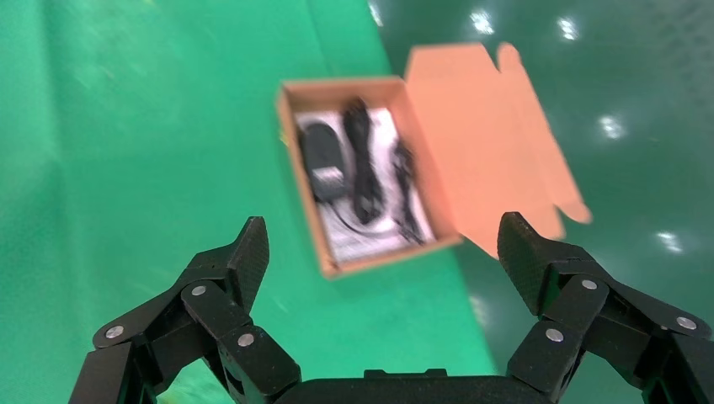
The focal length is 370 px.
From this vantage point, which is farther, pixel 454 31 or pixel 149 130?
pixel 454 31

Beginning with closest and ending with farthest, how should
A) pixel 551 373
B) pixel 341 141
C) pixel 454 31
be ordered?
pixel 551 373
pixel 341 141
pixel 454 31

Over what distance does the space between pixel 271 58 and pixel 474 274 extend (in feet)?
1.404

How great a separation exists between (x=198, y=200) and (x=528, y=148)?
473mm

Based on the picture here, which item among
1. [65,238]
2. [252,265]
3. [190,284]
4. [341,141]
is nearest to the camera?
[190,284]

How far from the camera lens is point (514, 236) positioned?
135mm

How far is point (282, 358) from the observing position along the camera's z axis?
0.076m

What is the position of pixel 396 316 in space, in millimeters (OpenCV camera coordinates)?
(48, 140, 467)

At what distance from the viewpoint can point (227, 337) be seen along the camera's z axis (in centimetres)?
8.2

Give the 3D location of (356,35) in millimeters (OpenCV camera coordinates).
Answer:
(-5, -282, 605)

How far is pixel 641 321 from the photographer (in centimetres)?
9.2

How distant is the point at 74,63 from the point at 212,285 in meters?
0.461

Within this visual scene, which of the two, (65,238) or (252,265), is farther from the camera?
(65,238)

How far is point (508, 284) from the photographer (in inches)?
21.67

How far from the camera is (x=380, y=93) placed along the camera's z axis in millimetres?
541

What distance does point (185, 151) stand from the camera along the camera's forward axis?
1.419 feet

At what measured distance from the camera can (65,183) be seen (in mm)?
373

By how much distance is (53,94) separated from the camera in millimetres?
396

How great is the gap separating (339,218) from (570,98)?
52.2cm

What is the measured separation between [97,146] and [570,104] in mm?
753

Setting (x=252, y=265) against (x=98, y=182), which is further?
(x=98, y=182)

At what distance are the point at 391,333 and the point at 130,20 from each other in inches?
20.17

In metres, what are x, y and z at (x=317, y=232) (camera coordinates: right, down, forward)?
(-0.052, 0.033, 0.456)
